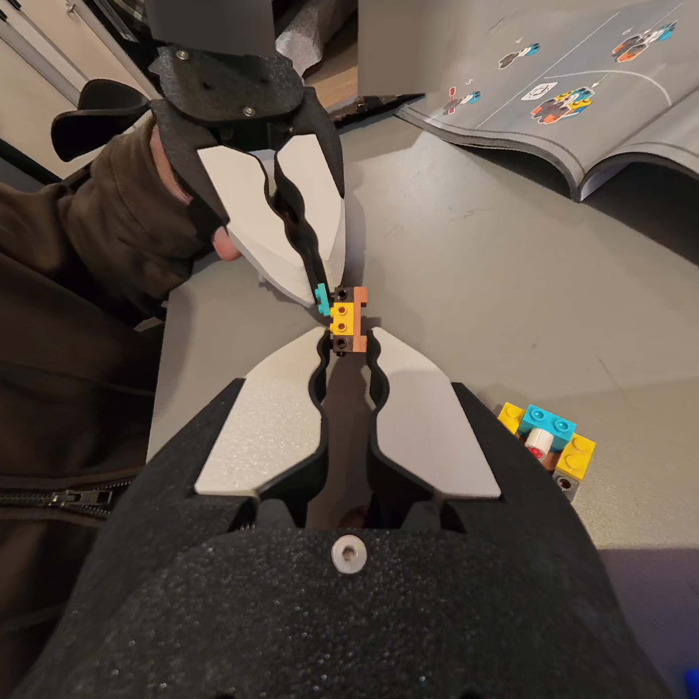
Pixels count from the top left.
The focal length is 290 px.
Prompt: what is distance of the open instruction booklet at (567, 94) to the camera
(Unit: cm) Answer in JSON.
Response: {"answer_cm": 17.4}

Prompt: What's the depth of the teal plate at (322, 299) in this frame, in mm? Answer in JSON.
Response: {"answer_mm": 150}

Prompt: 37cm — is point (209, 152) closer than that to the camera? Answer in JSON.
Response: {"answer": true}

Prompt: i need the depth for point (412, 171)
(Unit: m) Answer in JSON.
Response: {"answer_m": 0.229}

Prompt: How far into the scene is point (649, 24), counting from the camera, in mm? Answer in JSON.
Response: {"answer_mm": 169}

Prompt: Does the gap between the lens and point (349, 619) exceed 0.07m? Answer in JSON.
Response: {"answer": false}

